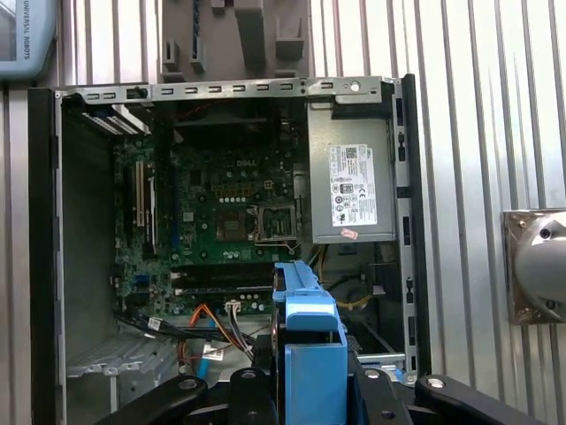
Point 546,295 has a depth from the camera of 44.5 cm.
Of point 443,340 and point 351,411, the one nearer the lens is point 351,411.
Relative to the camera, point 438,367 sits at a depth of 48.6 cm.
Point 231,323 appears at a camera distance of 42.4 cm.
